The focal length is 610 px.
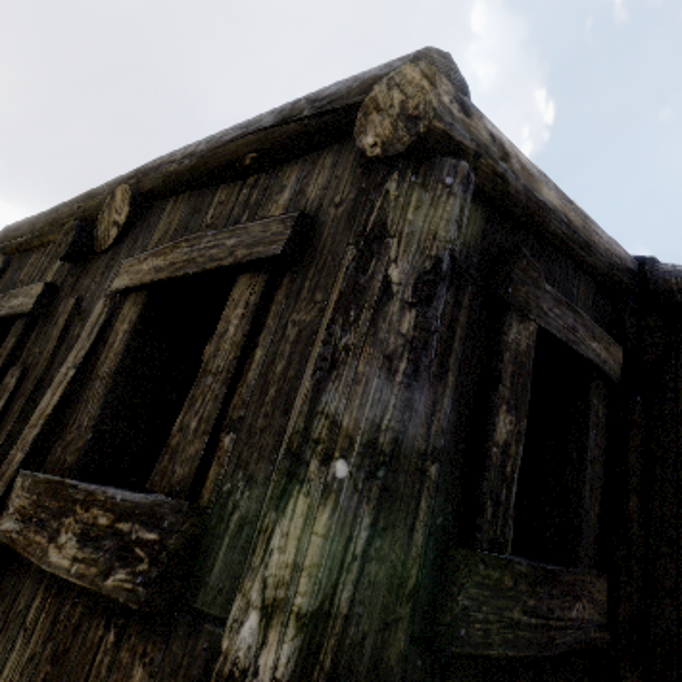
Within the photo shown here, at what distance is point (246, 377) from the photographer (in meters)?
2.27

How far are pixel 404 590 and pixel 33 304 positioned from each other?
3.13 m

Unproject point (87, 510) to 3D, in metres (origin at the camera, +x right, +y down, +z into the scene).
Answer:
(-0.90, 0.60, 2.42)

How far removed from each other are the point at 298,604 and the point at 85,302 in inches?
103

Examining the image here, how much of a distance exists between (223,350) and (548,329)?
141cm

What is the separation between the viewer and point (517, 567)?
7.45 feet

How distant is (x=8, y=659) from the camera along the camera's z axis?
2525 mm

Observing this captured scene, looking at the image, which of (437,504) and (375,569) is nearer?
(375,569)

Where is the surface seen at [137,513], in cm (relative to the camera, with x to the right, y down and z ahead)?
(-66, 56, 219)

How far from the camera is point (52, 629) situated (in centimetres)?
241

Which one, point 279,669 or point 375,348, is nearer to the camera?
point 279,669

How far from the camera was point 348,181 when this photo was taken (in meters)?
2.45

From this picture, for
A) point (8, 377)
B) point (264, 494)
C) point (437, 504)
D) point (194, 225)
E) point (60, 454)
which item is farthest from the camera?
point (8, 377)

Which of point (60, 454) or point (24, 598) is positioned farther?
point (60, 454)

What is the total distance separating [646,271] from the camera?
12.3 feet

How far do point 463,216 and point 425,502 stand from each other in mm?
1036

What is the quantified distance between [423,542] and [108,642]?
105 cm

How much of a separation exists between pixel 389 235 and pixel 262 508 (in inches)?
38.0

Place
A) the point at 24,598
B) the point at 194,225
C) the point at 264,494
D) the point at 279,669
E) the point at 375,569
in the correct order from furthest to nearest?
the point at 194,225, the point at 24,598, the point at 264,494, the point at 375,569, the point at 279,669

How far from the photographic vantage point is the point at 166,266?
296 cm

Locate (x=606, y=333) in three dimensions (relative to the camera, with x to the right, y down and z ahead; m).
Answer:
(1.46, -0.04, 3.23)

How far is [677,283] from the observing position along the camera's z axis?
3.66 m

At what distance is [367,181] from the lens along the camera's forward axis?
2359 mm
